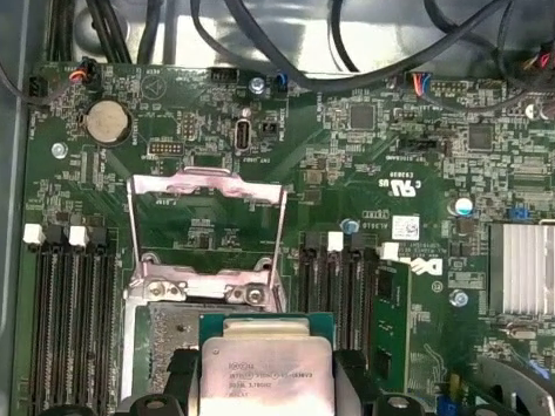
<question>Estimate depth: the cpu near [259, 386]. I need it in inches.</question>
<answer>Somewhere near 6.1 in.</answer>
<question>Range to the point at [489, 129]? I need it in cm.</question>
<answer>It's 23.4 cm away.</answer>
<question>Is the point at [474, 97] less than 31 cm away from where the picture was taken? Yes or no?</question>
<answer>yes</answer>
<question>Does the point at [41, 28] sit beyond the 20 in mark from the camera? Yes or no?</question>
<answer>no</answer>
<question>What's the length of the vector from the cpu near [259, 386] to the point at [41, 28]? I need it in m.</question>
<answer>Around 0.200 m, point to point.</answer>
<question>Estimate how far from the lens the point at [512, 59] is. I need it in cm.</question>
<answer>About 24.5 cm from the camera.</answer>
